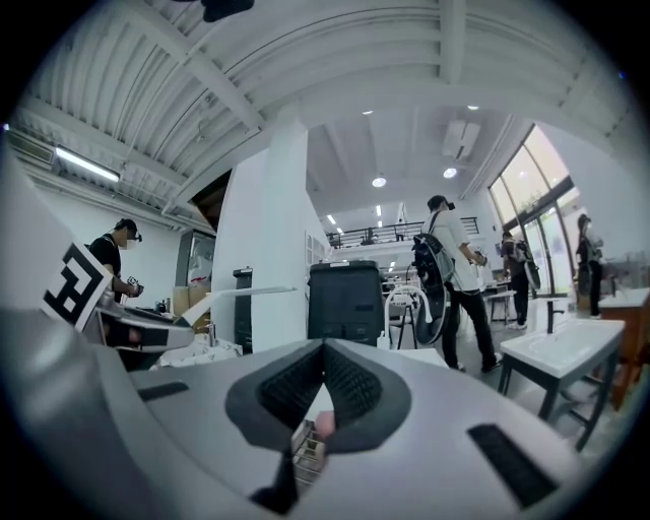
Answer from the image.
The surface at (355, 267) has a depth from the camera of 1.0 m.
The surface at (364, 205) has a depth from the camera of 5.9 m.
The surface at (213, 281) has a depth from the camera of 1.2 m.
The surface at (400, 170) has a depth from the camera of 4.7 m.
